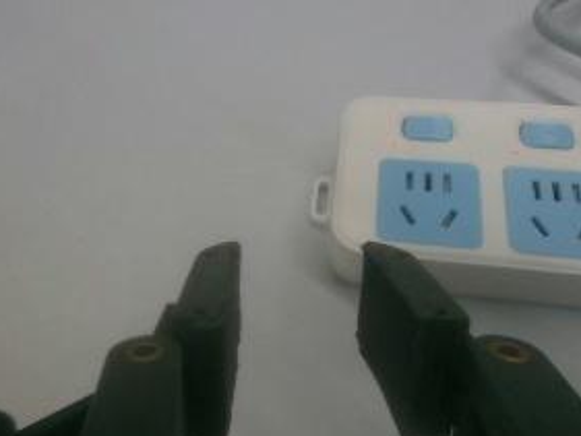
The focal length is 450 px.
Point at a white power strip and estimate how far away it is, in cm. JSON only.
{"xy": [538, 197], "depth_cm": 15.0}
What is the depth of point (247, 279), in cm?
17.8
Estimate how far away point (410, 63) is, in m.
0.223
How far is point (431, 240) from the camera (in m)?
0.147
